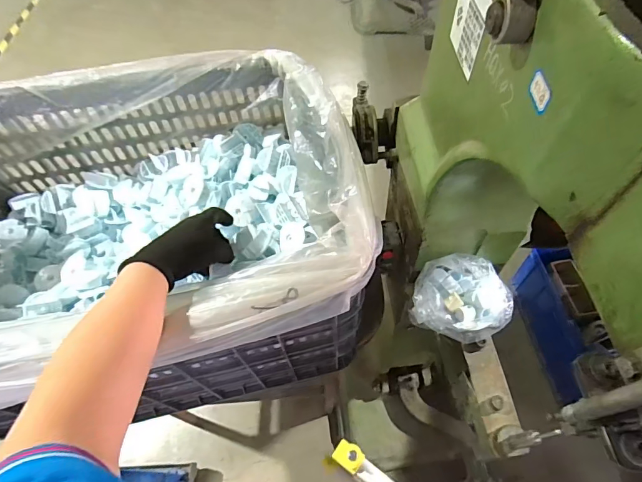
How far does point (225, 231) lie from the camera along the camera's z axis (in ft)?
2.008

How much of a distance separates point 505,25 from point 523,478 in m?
1.462

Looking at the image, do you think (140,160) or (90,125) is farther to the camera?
(140,160)

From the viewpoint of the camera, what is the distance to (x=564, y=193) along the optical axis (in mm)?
240

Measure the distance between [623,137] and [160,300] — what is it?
397 mm

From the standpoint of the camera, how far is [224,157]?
2.307 feet

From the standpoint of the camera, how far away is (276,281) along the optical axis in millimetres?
423

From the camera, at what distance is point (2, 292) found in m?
0.659

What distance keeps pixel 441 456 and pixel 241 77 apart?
1.216 metres

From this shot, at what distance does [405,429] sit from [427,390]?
6.00 inches

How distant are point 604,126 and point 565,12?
0.229 ft

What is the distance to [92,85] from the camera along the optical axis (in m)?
0.633

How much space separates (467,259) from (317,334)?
0.821 feet

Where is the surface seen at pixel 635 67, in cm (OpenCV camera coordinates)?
(14.6, -8.1, 17.1)

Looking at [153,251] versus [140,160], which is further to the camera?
[140,160]

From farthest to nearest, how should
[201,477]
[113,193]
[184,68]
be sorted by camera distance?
[201,477]
[113,193]
[184,68]

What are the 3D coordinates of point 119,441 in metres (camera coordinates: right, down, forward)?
(-0.154, 0.155, 0.326)

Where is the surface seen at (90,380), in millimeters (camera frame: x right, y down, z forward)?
(-171, 104, 317)

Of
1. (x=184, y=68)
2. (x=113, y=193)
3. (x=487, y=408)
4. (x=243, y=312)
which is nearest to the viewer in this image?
(x=243, y=312)

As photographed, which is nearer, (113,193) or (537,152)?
(537,152)

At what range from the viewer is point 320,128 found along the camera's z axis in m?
0.564

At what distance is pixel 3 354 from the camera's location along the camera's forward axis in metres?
0.423

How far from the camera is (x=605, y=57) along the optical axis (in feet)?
0.603
